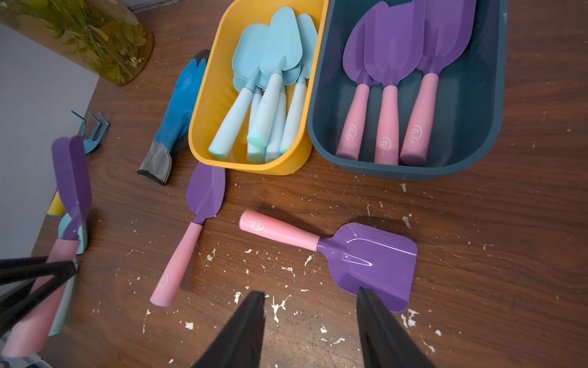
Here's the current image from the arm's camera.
<question>In a per-half count of items, which half's total, left or right, does the dark teal plastic tub located at x=468, y=108 add to?</question>
<answer>right</answer>
<question>Was the camera aimed too far left to have the dark teal plastic tub located at x=468, y=108 centred?</question>
<answer>yes</answer>
